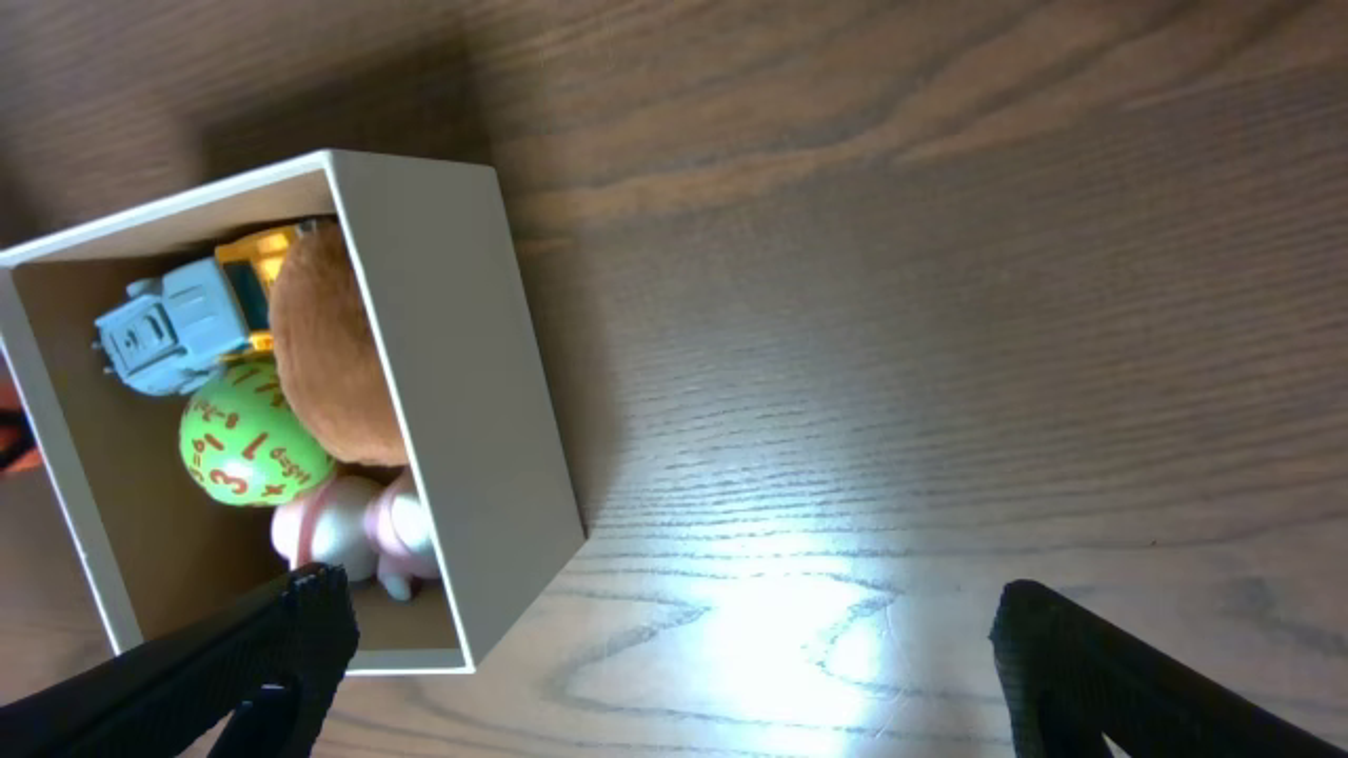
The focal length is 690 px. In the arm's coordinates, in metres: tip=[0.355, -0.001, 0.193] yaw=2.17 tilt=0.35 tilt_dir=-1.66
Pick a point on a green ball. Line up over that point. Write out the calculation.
Green ball: pixel (255, 460)
Where the gripper would land: (801, 360)
Offset right in the image ~ -0.225 m
Offset up in the image ~ -0.045 m
Image right, in the arm's axes = (cos(yaw), sin(yaw)) = (cos(2.17), sin(2.17)) = (-0.564, 0.826)
Image up, in the arm's axes = (-sin(yaw), cos(yaw)) = (-0.826, -0.564)
Move = offset right * image right + offset up * image up = -0.225 * (-0.564, 0.826) + (-0.045) * (-0.826, -0.564) = (0.164, -0.160) m
New position = tip + move = (0.355, -0.001) + (0.164, -0.160) = (0.519, -0.161) m
Distance to move = sqrt(0.164**2 + (-0.160)**2) = 0.229 m
Already lined up (within 0.02 m)? 0.229 >= 0.02, so no
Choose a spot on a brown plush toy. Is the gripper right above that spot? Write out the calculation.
Brown plush toy: pixel (329, 367)
Where the gripper would land: (801, 360)
Offset right in the image ~ -0.165 m
Offset up in the image ~ 0.004 m
Image right, in the arm's axes = (cos(yaw), sin(yaw)) = (cos(2.17), sin(2.17)) = (-0.564, 0.826)
Image up, in the arm's axes = (-sin(yaw), cos(yaw)) = (-0.826, -0.564)
Move = offset right * image right + offset up * image up = -0.165 * (-0.564, 0.826) + 0.004 * (-0.826, -0.564) = (0.090, -0.139) m
New position = tip + move = (0.355, -0.001) + (0.090, -0.139) = (0.445, -0.140) m
Distance to move = sqrt(0.090**2 + (-0.139)**2) = 0.166 m
Lined up (within 0.02 m)? 0.166 >= 0.02, so no
